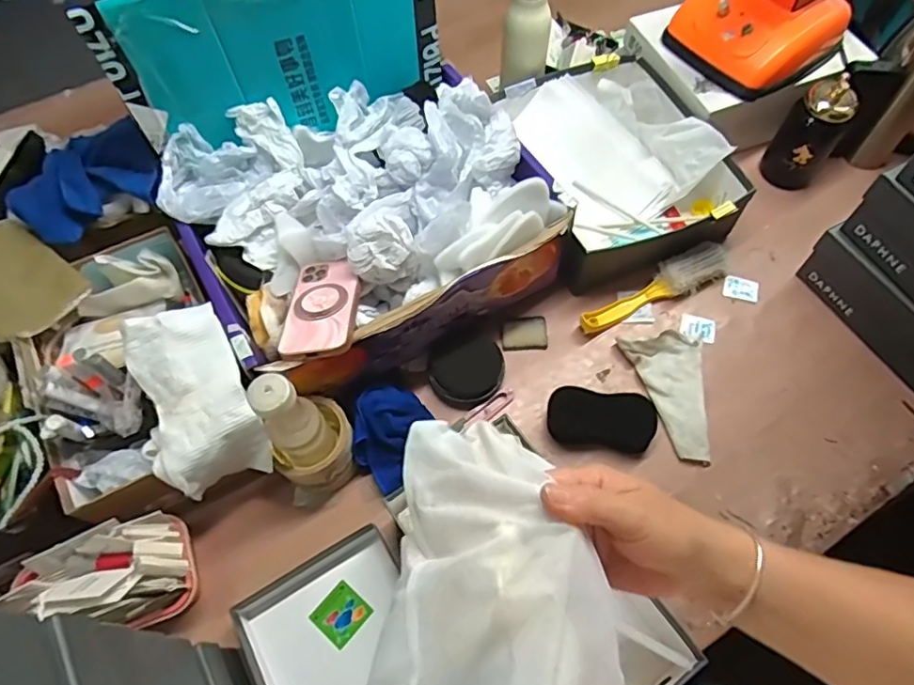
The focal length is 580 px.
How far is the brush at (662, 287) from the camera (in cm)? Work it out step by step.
Edge pixels: (579, 323), (726, 254)
Real size across the view ≈ 21.7 cm
Apparent size = √((726 - 579)² + (323 - 254)²) = 162 px
Distance from the camera = focal length · real size / apparent size = 580 · 21.7 / 162 = 77.7 cm
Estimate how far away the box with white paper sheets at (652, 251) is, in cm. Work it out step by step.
Edge pixels: (635, 60), (575, 295)
Real size across the view ≈ 34.9 cm
Apparent size = √((635 - 575)² + (295 - 60)²) = 243 px
Distance from the camera = focal length · real size / apparent size = 580 · 34.9 / 243 = 83.3 cm
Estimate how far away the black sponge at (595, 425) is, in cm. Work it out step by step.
Edge pixels: (546, 414), (657, 427)
Real size across the view ≈ 13.3 cm
Apparent size = √((657 - 546)² + (427 - 414)²) = 112 px
Distance from the camera = focal length · real size / apparent size = 580 · 13.3 / 112 = 68.9 cm
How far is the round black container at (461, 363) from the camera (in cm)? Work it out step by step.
Edge pixels: (468, 328), (468, 410)
Real size across the view ≈ 10.2 cm
Apparent size = 410 - 328 = 82 px
Distance from the camera = focal length · real size / apparent size = 580 · 10.2 / 82 = 72.1 cm
